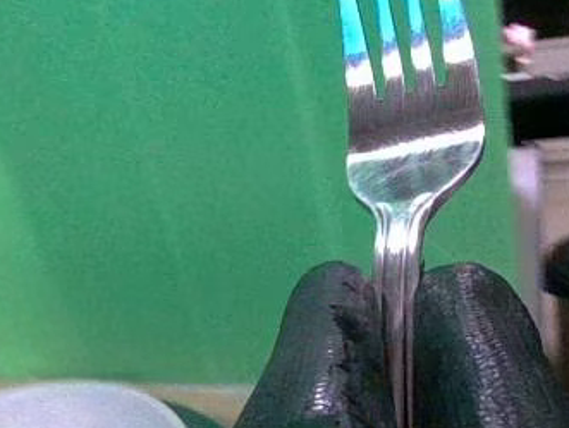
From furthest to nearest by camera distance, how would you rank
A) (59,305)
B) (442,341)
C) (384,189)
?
(59,305)
(384,189)
(442,341)

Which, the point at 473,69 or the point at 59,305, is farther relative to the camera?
the point at 59,305

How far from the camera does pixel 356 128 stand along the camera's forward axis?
126mm

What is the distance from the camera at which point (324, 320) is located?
0.263 ft

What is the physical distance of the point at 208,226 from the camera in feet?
1.106

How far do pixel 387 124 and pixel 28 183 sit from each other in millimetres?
287

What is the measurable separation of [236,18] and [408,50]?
0.168m

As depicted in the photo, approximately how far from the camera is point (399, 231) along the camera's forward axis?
10.6 centimetres

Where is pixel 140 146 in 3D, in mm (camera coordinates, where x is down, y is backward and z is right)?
(-31, -332, -67)

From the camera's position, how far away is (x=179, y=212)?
340mm

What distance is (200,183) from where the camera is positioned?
32.9cm

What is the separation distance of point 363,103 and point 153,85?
0.203 m

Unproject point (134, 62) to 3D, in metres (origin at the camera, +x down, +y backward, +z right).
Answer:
(-0.066, -0.313, -0.065)

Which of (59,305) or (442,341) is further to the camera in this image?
(59,305)

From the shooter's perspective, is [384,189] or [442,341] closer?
[442,341]

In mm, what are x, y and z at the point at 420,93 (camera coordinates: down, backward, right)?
(-22, -126, 25)

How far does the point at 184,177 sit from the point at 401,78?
8.39 inches

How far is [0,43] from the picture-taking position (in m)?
0.337

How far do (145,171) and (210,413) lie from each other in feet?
0.441

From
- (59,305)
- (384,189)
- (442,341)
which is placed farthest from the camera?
(59,305)

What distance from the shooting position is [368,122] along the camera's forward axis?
126 mm

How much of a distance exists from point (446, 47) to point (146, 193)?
0.236m

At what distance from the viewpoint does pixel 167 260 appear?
0.357m
